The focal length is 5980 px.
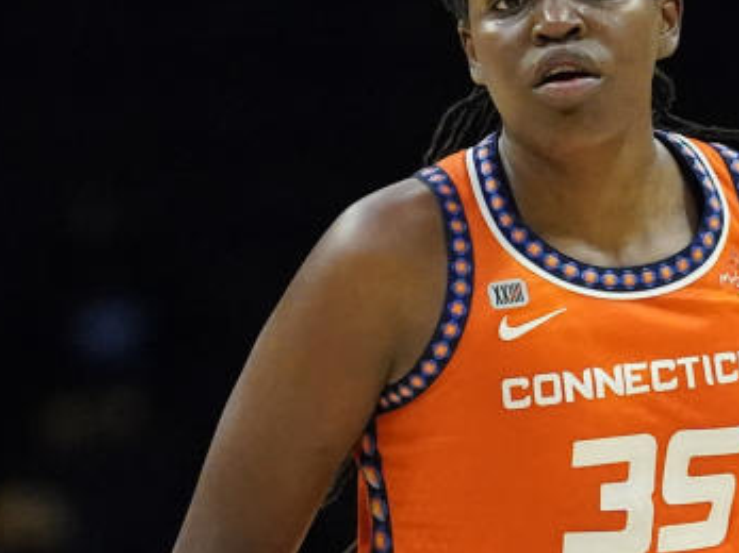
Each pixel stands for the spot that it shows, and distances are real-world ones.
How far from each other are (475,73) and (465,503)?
0.62 meters

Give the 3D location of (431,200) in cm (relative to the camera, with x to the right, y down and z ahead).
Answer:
(8, -10, 790)

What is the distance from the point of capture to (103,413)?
84.4ft

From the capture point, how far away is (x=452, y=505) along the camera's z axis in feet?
25.5

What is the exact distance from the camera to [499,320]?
775 centimetres

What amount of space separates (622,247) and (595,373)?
14.7 inches

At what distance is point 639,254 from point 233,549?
789mm

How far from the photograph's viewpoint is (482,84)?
27.0 feet

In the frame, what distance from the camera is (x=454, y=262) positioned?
7780 mm

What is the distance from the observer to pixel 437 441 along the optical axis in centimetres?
774

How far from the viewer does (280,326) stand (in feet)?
25.0

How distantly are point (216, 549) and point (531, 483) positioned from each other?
1.37ft

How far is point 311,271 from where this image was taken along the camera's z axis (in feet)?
25.0

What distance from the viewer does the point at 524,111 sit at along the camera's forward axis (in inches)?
310

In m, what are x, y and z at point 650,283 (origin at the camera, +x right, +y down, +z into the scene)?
(0.37, 0.01, 7.94)

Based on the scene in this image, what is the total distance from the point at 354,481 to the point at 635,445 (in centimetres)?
85

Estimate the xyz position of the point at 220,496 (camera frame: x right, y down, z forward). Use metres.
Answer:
(-0.19, 0.28, 7.63)

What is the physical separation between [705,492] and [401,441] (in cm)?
41
